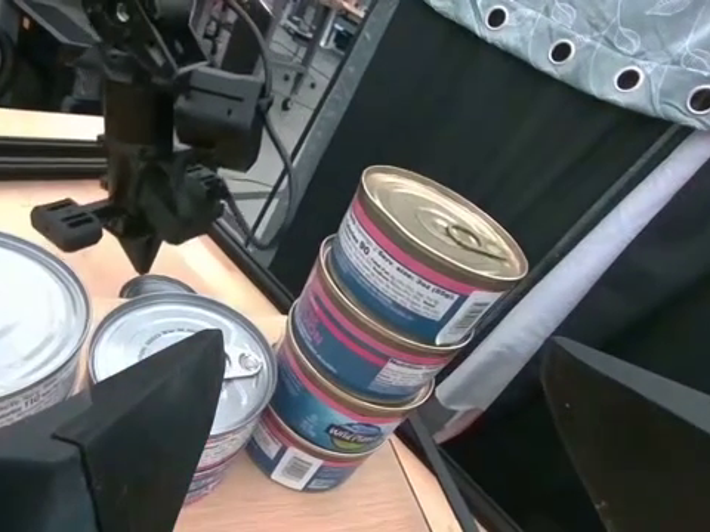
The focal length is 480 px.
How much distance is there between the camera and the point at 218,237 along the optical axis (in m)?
0.67

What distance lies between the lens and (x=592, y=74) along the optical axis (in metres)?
1.06

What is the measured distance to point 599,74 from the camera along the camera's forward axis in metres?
1.05

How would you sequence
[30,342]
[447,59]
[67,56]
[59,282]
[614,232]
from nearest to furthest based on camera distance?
[30,342] < [59,282] < [614,232] < [447,59] < [67,56]

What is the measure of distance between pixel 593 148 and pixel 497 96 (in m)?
0.27

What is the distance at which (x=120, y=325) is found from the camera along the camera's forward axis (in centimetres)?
21.5

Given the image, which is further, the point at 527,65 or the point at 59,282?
the point at 527,65

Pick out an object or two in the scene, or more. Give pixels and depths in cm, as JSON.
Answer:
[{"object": "stacked tins", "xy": [400, 333], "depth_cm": 20.5}]

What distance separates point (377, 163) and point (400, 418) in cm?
126.3

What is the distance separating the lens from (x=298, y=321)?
0.23m

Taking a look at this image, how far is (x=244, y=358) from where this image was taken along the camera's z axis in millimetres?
232

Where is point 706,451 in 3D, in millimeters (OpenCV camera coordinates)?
(47, 25, 65)

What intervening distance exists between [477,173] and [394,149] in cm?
25.0

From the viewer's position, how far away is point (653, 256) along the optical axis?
3.595 feet

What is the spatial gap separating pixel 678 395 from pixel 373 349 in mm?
141

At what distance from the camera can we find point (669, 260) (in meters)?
1.09

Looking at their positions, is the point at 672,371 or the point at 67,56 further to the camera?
the point at 67,56

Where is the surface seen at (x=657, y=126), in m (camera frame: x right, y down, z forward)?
(0.671, -0.310, 1.074)
